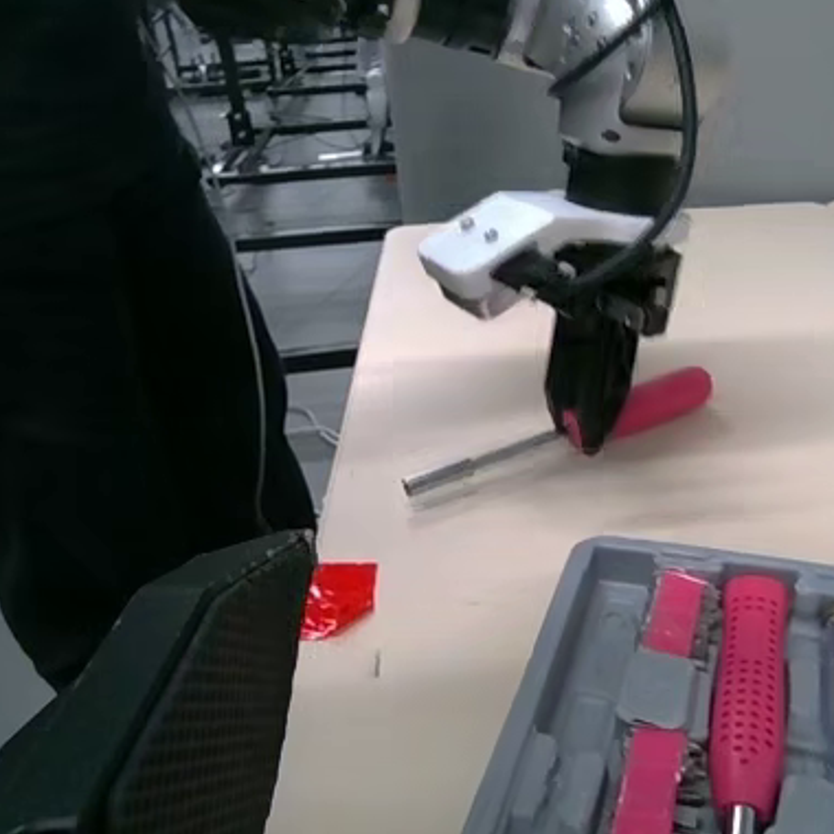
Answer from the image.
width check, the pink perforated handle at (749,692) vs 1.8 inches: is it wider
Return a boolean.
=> False
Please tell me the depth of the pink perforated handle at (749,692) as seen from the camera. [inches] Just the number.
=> 10.6
